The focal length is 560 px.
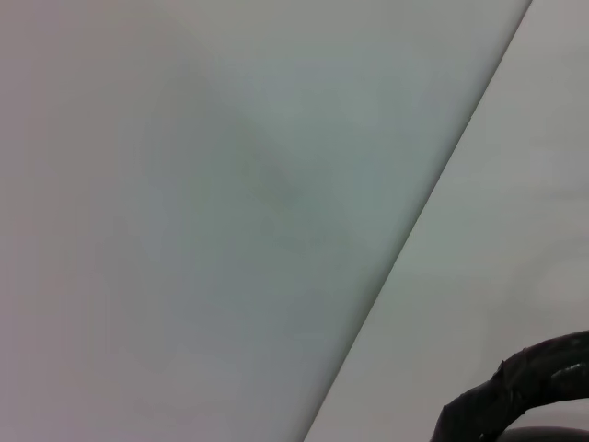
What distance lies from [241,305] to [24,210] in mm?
146

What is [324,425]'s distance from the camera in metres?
0.396

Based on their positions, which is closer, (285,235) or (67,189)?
(67,189)

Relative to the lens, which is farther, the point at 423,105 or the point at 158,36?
the point at 423,105

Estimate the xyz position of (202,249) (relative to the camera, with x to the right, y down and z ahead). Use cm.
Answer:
(-5.0, 1.5, 32.3)

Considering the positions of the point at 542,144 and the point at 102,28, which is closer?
the point at 102,28

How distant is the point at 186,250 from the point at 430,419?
0.616ft

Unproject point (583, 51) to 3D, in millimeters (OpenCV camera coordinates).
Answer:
(251, -147, 480)

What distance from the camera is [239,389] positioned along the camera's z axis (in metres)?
0.363

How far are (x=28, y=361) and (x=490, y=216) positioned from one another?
32.7 centimetres

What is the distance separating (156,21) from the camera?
28.0 cm

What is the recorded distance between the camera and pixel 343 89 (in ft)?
1.274

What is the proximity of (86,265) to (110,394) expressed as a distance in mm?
73

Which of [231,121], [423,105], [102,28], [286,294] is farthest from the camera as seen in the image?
[423,105]

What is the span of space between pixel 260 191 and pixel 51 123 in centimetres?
13.4

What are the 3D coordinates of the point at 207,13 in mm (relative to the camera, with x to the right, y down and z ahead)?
(-43, -112, 300)

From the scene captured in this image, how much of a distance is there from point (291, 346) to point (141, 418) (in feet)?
0.384

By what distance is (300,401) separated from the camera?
409 millimetres

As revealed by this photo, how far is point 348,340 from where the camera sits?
0.439 metres

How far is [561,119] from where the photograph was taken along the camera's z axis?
448 mm

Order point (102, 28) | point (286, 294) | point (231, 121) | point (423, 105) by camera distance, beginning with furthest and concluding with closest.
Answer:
point (423, 105) → point (286, 294) → point (231, 121) → point (102, 28)

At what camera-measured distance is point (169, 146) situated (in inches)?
11.68

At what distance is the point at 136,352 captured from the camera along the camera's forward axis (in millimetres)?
303
